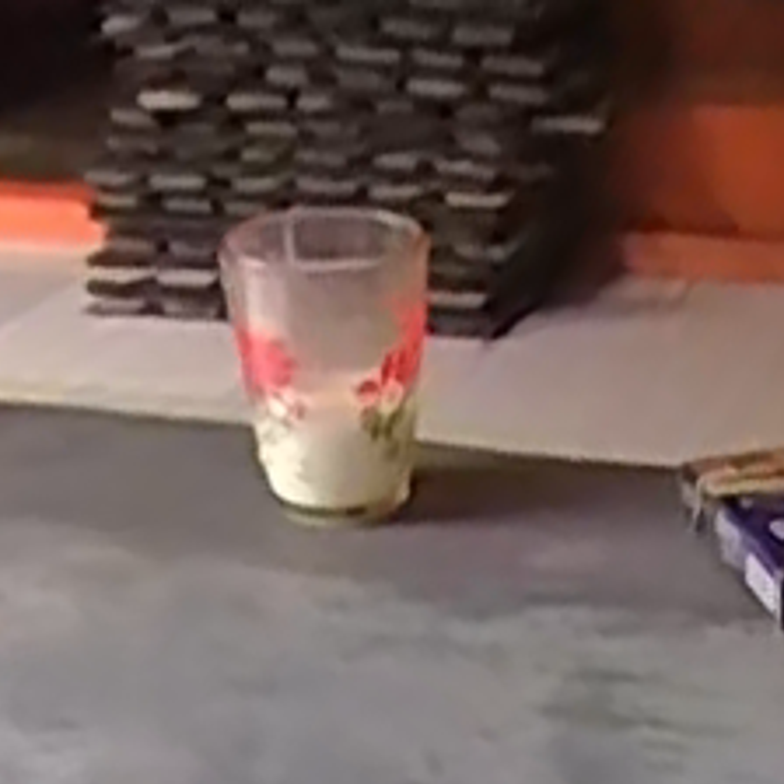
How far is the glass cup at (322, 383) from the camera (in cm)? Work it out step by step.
Endpoints: (322, 207), (322, 517)
True size ≈ 10.7 cm
Apparent size = 517 - 207 = 310 px
Focal length ≈ 2030 px
Distance = focal length × true size / apparent size = 2030 × 10.7 / 310 = 70.1 cm
